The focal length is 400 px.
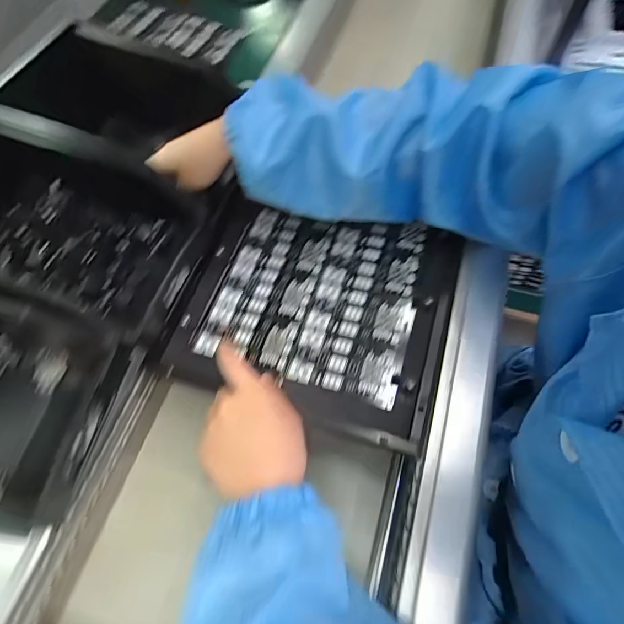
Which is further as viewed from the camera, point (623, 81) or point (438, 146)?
point (438, 146)

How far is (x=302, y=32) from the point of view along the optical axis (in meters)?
0.924

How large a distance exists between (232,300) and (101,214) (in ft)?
0.596

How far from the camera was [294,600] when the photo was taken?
0.211 m

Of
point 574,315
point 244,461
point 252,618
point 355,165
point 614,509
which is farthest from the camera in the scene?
point 355,165

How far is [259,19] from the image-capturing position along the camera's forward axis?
0.859 meters

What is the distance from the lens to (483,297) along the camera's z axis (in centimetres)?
44.6

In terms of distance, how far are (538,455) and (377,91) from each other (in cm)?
33.0

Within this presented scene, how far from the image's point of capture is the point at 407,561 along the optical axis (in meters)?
0.315

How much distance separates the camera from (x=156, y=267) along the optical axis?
418 millimetres

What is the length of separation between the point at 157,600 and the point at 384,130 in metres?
0.569

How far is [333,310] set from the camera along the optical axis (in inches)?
16.71

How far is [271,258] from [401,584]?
1.107ft

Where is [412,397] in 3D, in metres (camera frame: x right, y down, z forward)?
(0.094, 0.080, 0.372)

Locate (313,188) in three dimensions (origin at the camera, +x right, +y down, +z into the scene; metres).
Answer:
(0.002, -0.119, 0.383)

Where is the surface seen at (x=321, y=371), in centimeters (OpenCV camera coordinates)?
(0.9, 5.9, 39.6)

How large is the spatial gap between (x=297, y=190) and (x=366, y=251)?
4.63 inches

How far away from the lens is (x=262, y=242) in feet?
1.574

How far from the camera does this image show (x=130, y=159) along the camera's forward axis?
37.8 cm

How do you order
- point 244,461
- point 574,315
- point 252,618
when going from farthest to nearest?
point 574,315 > point 244,461 > point 252,618

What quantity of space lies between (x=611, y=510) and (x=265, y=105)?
391 mm

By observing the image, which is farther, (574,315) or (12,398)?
(12,398)

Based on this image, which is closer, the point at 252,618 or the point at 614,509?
the point at 614,509
